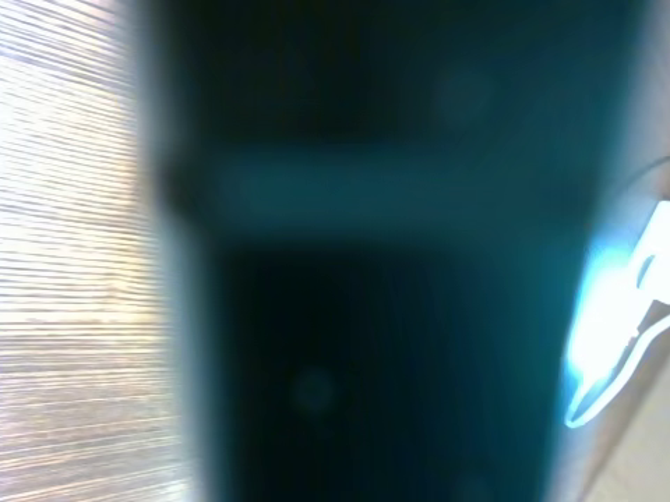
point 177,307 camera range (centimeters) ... 21.2
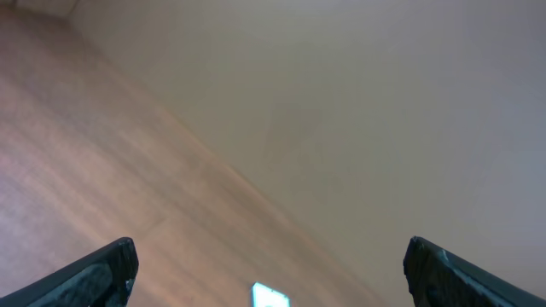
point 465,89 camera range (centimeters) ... 54.0
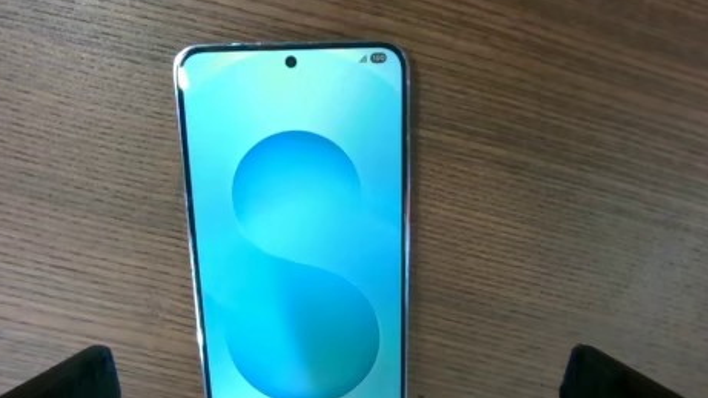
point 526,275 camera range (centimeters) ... 17.5
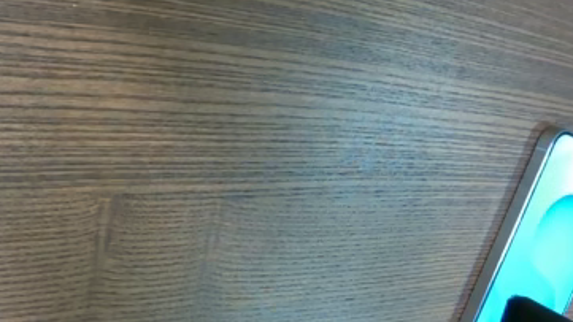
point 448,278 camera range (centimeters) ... 23.9
